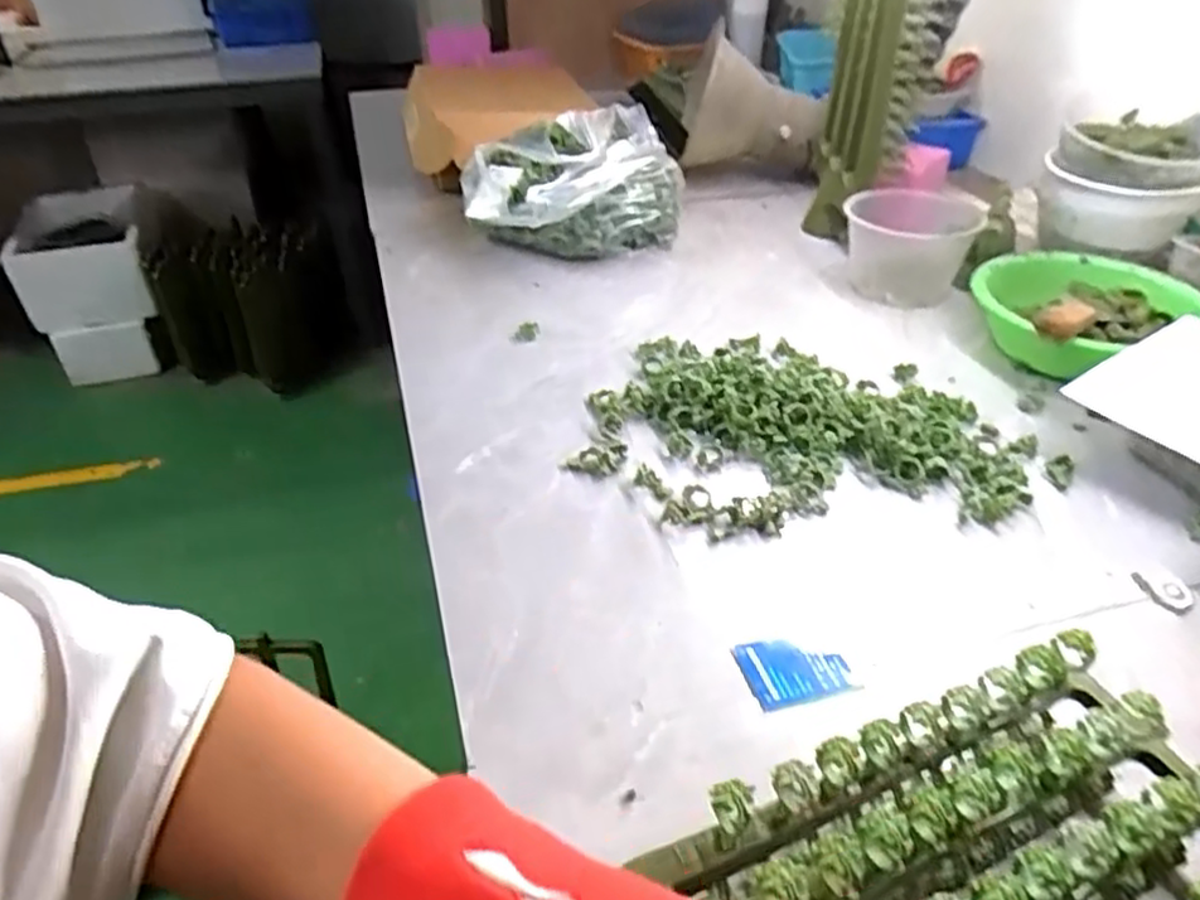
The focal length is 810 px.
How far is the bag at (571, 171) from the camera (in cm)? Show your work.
Edge pixels: (460, 180), (683, 180)
Physical size ≈ 27.5 cm
Apparent size = 683 − 460 = 223 px
Depth = focal length × physical size / apparent size = 810 × 27.5 / 223 = 99.9 cm
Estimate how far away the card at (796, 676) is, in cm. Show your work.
Edge pixels: (745, 682), (843, 658)
Physical size ≈ 6.0 cm
Apparent size = √((843 − 745)² + (682 − 658)²) = 101 px
Depth = focal length × physical size / apparent size = 810 × 6.0 / 101 = 48.1 cm
